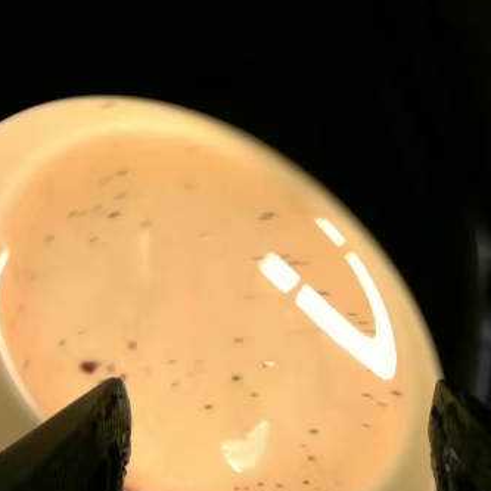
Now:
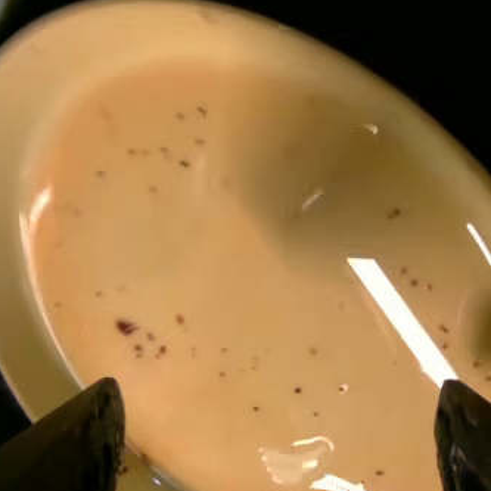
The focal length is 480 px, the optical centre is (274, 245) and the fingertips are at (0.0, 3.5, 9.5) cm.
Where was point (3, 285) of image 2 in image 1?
out of view
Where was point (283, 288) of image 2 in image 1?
[206, 298]
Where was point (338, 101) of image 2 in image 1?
[208, 145]
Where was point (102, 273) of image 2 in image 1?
[62, 323]
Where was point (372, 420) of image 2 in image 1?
[298, 391]
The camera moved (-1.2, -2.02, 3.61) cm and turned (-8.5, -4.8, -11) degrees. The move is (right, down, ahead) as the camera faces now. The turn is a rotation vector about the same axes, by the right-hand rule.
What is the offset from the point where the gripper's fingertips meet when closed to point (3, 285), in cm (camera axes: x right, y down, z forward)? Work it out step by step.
In image 1: out of view, so can't triangulate
Depth by eye ≈ 16.9 cm
Right of the camera = (x − centre x) × depth ÷ focal length = (3 − 274) × 16.9 ÷ 480 = -9.5 cm
Down from the camera = (y − centre y) × depth ÷ focal length = (285 − 245) × 16.9 ÷ 480 = 1.4 cm
From the fingertips = (right, down, depth) − fingertips = (-9.5, 1.4, 16.9) − (0.0, 3.5, 9.5) = (-9.5, -2.1, 7.4) cm
Between the fingers? no
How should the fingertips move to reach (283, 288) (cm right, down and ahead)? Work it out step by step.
In image 1: (206, 298)
Lens distortion: small
With the camera's turn undone = (206, 298) rotated by (8.5, 4.8, 11) degrees = (245, 217)
Disparity in y = 217 − 288 = -71 px
Pixels from centre = 217 − 245 = -28 px
Depth = (focal length × move down − pixels from centre × move ahead) ÷ disparity = (480 × (-2.02) − (-28) × 3.61) ÷ (-71) = (-969.6 − (-101.08)) ÷ (-71) = -868.52 ÷ (-71) = 12.2 cm
Right of the camera = (x − centre x) × depth ÷ focal length = (283 − 274) × 12.2 ÷ 480 = 0.2 cm
Down from the camera = (y − centre y) × depth ÷ focal length = (288 − 245) × 12.2 ÷ 480 = 1.1 cm
From the fingertips = (right, down, depth) − fingertips = (0.2, 1.1, 12.2) − (0.0, 3.5, 9.5) = (0.2, -2.4, 2.7) cm
Between the fingers? no
